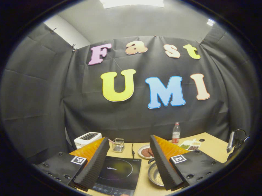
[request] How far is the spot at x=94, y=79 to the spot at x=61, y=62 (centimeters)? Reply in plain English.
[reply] The estimated distance from the spot at x=61, y=62 to the spot at x=94, y=79 is 65.0 cm.
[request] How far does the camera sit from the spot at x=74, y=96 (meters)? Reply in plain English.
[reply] From where the picture was taken, the spot at x=74, y=96 is about 0.848 m away.
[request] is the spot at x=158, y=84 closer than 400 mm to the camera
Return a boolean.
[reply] false
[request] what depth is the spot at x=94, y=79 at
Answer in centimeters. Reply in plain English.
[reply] The distance from the camera to the spot at x=94, y=79 is 85.3 cm.
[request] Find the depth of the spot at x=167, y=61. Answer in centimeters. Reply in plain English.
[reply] The range from the camera to the spot at x=167, y=61 is 79.3 cm.
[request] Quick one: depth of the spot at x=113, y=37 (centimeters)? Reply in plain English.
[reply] The depth of the spot at x=113, y=37 is 188.7 cm.
